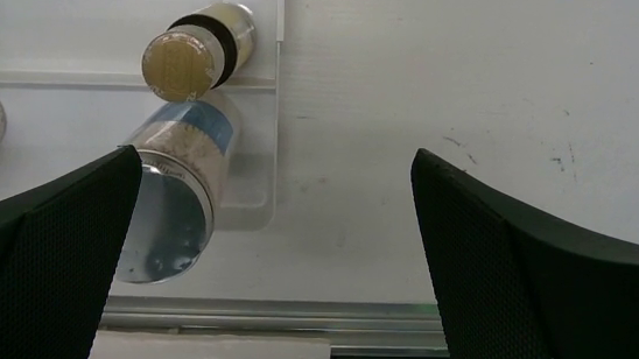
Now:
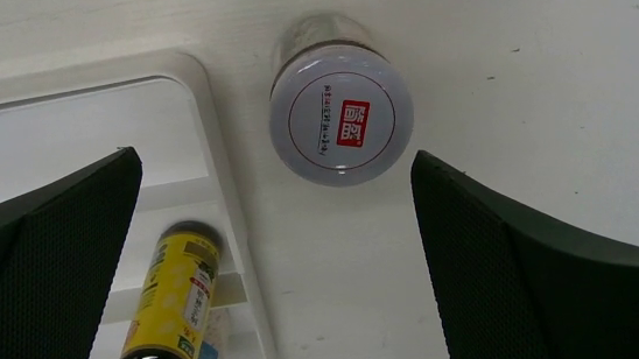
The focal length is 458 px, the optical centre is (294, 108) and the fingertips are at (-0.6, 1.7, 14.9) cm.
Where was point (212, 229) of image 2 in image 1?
[255, 20]
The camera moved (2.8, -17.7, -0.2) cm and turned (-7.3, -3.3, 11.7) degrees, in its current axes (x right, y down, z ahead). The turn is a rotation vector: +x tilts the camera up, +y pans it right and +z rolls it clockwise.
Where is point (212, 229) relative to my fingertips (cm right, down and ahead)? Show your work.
Same point in image 1: (255, 20)
Lens distortion: small
Without the rotation = (255, 20) rotated by (7.3, 3.3, -11.7) degrees = (257, -34)
Shift in y = -34 - 229 = -263 px
Pixels from centre = -34 - 108 = -142 px
Depth = (focal length · move down - pixels from centre · move ahead) / shift = (458 · (-17.7) - (-142) · (-0.2)) / (-263) = (-8106.6 - 28.4) / (-263) = -8135 / (-263) = 30.9 cm
Right of the camera = (x - centre x) · depth / focal length = (212 - 294) · 30.9 / 458 = -5.5 cm
Down from the camera = (y - centre y) · depth / focal length = (229 - 108) · 30.9 / 458 = 8.2 cm
From the fingertips = (right, down, depth) - fingertips = (-5.5, 8.2, 30.9) - (-0.6, 1.7, 14.9) = (-4.9, 6.5, 16.0) cm
Is that point where the fingertips would close? no
